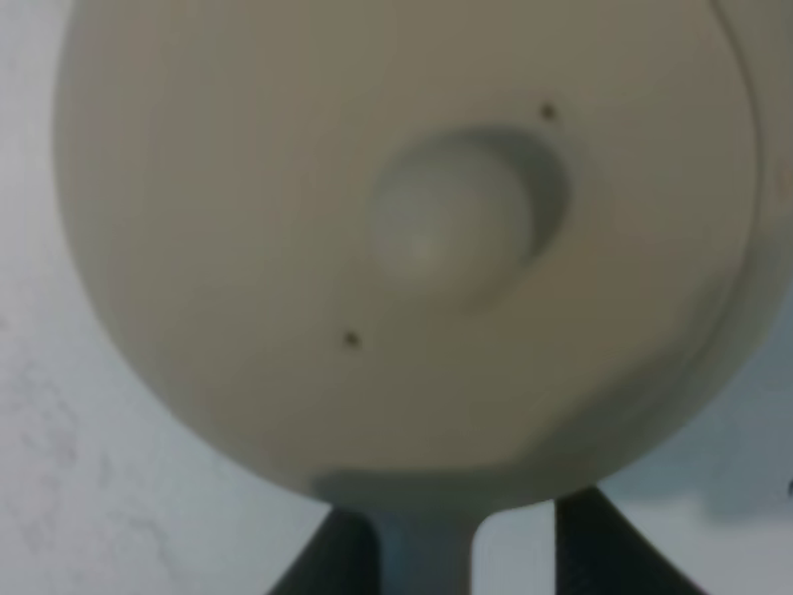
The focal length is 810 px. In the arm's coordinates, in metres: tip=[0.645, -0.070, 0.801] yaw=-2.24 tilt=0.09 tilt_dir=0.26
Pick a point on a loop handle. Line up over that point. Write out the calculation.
Loop handle: pixel (427, 575)
Going straight down, the gripper lands at: (446, 523)
Gap right in the picture ≈ -0.002 m
Gap up in the picture ≈ 0.006 m (measured in the arm's xy plane; from this camera angle, the point appears below the landing spot)
Picture right, in the arm's axes = (cos(yaw), sin(yaw)) = (cos(-2.24), sin(-2.24)) = (-0.620, -0.784)
Picture up, in the arm's axes = (-sin(yaw), cos(yaw)) = (0.784, -0.620)
Move = gap right × picture right + gap up × picture up = -0.002 × (-0.620, -0.784) + 0.006 × (0.784, -0.620) = (0.006, -0.002) m
New position = tip + move = (0.645, -0.070) + (0.006, -0.002) = (0.651, -0.072) m
Length of the move = √(0.006² + (-0.002)²) = 0.006 m
Lined up before moving (within 0.02 m)? 0.006 < 0.02, so yes
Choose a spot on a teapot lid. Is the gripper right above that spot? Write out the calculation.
Teapot lid: pixel (427, 227)
Going straight down, the gripper lands at: (446, 523)
Gap right in the picture ≈ -0.003 m
Gap up in the picture ≈ 0.050 m
Picture right, in the arm's axes = (cos(yaw), sin(yaw)) = (cos(-2.24), sin(-2.24)) = (-0.620, -0.784)
Picture up, in the arm's axes = (-sin(yaw), cos(yaw)) = (0.784, -0.620)
Move = gap right × picture right + gap up × picture up = -0.003 × (-0.620, -0.784) + 0.050 × (0.784, -0.620) = (0.041, -0.029) m
New position = tip + move = (0.645, -0.070) + (0.041, -0.029) = (0.686, -0.099) m
Length of the move = √(0.041² + (-0.029)²) = 0.050 m
Lined up (within 0.02 m)? 0.050 ≥ 0.02, so no
